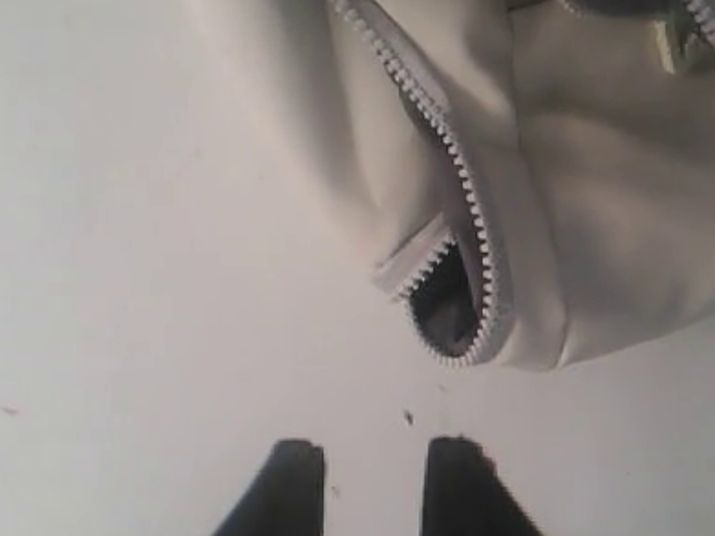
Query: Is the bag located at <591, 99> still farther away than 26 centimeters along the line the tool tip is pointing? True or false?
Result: false
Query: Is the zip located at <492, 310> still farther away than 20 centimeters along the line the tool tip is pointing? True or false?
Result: false
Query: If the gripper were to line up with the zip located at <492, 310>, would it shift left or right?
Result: Horizontally, the zip located at <492, 310> is offset from the gripper to the right.
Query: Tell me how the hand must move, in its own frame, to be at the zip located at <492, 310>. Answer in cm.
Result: The TCP reaches the zip located at <492, 310> after a tool-frame translation of 3.1 centimeters right, 2.2 centimeters down and 11.0 centimeters forward.
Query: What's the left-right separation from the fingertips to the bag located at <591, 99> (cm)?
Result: Compared with the fingertips, the bag located at <591, 99> sits off to the side by 6.4 centimeters right.
